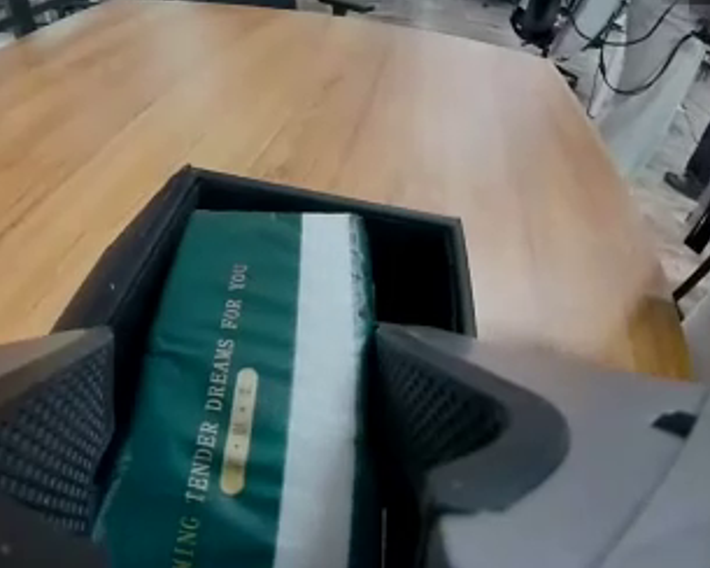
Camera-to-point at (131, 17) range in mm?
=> About 441 mm.
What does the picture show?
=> A gripper's two textured fingers are around a green and white packet in an open black box on a wooden table.
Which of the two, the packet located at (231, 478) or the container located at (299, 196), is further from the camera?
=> The container.
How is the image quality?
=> Slightly blurry, with soft detail
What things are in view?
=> Gripper fingers, green and white packet, black box, wooden table, cables, part of a shoe
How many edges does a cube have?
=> 12
